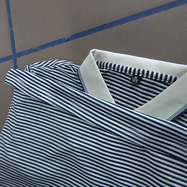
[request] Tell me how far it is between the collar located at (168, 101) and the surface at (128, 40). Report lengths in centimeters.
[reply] approximately 11.7cm
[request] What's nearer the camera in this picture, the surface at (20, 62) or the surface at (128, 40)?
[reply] the surface at (128, 40)
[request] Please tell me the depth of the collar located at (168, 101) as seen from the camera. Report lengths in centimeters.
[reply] approximately 25.7cm
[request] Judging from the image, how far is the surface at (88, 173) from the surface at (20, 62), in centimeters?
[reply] approximately 25.1cm
